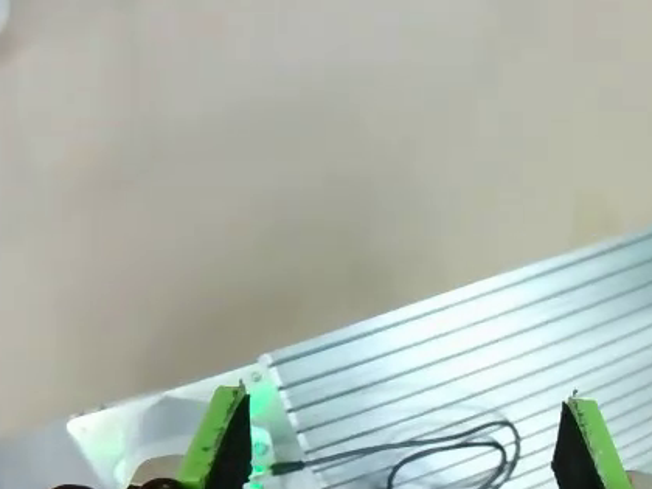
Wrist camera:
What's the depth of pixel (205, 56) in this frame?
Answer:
Around 0.353 meters
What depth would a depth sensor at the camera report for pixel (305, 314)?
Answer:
Around 0.409 meters
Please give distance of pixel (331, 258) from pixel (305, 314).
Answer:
Around 0.046 meters
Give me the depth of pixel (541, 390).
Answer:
Around 0.618 meters
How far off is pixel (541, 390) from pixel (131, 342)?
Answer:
Around 0.466 meters
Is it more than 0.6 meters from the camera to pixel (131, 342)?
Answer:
No
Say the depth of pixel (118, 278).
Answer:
Around 0.389 meters
